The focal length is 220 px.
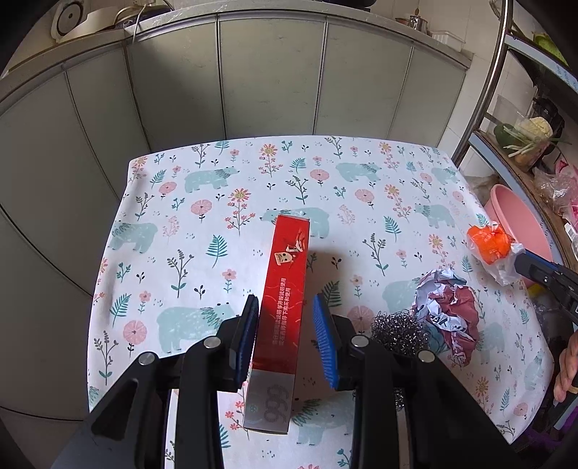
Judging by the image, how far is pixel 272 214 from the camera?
0.696ft

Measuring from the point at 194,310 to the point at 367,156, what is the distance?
0.917 ft

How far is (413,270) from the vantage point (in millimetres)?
187

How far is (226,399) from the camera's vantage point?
120 millimetres

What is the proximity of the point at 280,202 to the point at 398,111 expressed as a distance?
39.47 inches

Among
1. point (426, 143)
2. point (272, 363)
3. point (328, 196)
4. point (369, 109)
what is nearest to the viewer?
point (272, 363)

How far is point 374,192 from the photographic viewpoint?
241 millimetres

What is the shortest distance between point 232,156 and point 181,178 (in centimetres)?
6.9

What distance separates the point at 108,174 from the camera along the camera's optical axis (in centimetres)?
54.4

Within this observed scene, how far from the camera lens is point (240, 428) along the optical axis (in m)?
0.11

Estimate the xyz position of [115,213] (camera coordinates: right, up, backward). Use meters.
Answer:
(-0.608, 0.115, -0.608)

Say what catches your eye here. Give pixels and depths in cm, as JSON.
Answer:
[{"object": "long red box", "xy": [285, 289], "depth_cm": 12.4}, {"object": "steel scourer", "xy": [397, 330], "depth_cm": 12.3}]

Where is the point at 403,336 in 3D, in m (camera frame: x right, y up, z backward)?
(0.074, -0.058, -0.120)

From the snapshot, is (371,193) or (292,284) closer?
(292,284)

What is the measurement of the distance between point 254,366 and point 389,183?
0.836 ft

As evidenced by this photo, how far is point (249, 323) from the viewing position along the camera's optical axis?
9.4 centimetres

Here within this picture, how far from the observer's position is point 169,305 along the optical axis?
15.5cm

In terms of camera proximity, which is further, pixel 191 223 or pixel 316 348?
pixel 191 223
